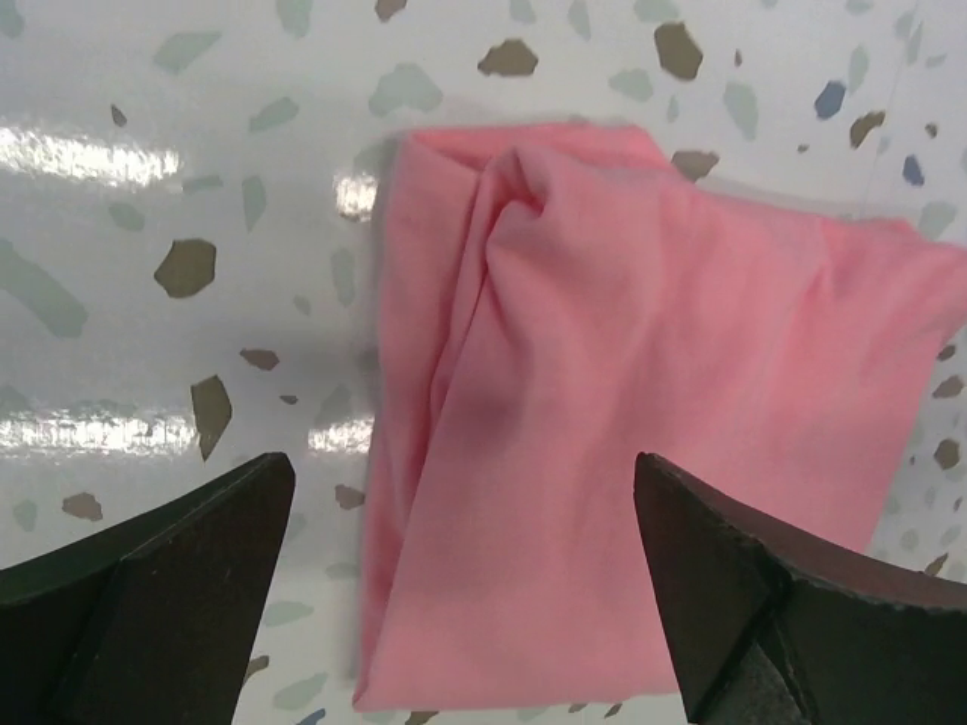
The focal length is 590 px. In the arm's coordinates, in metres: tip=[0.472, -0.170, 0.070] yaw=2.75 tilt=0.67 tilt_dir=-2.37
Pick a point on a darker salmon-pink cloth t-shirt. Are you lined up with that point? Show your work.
Darker salmon-pink cloth t-shirt: at (590, 310)
Where the gripper would land, going straight down: (427, 416)
Offset right in the image ≈ 0.049 m
Offset up in the image ≈ 0.033 m
Image right, in the arm's axes = (cos(yaw), sin(yaw)) = (cos(2.75), sin(2.75)) = (-0.924, 0.382)
Image up, in the arm's axes = (-sin(yaw), cos(yaw)) = (-0.382, -0.924)
Move = offset right · image right + offset up · image up = 0.049 · (-0.924, 0.382) + 0.033 · (-0.382, -0.924) = (-0.058, -0.012) m
Target = tip + move = (0.472, -0.170) + (-0.058, -0.012) = (0.414, -0.182) m
Length of the move = √((-0.058)² + (-0.012)²) = 0.059 m
Lined up (within 0.02 m)? 0.059 ≥ 0.02, so no
